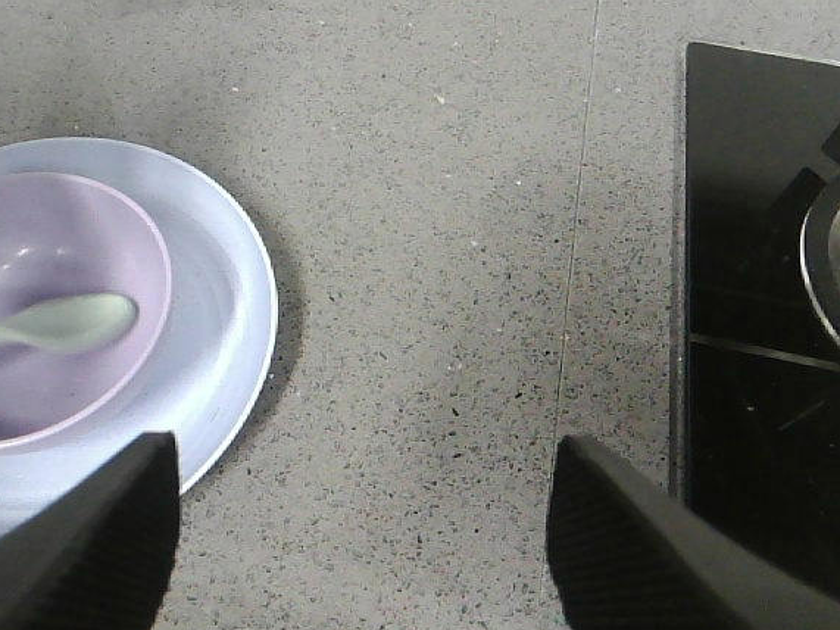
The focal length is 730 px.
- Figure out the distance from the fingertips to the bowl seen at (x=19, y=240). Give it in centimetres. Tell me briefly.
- The fingertips are 30.4cm from the bowl seen at (x=19, y=240).
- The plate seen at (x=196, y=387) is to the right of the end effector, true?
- No
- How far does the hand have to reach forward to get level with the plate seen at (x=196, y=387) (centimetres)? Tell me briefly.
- Something like 20.2cm.
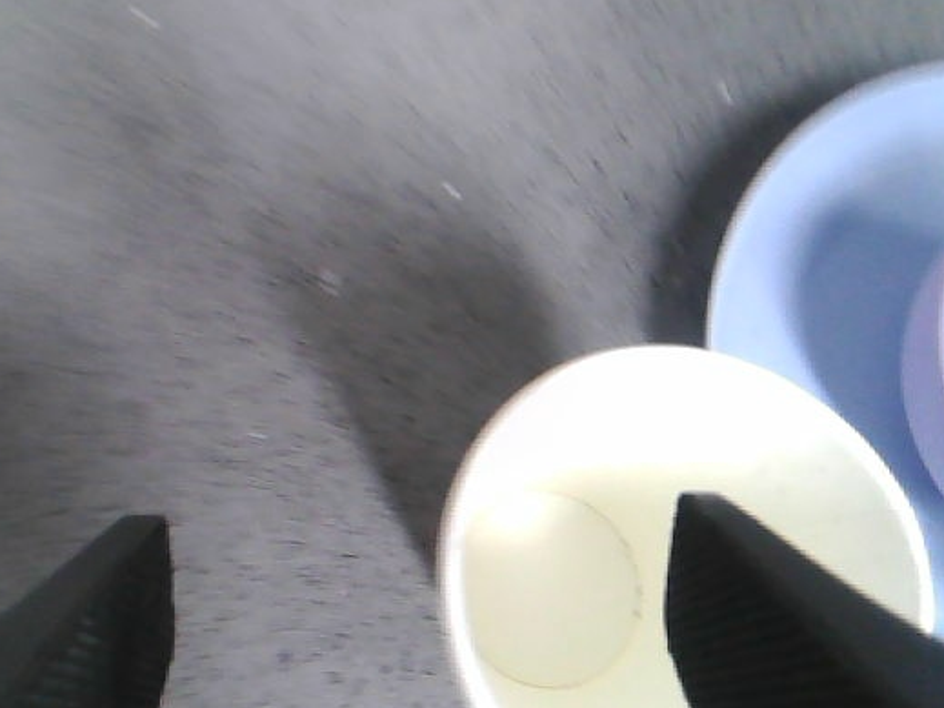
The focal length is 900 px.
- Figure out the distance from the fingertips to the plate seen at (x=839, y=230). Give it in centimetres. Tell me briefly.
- The fingertips are 24.8cm from the plate seen at (x=839, y=230).
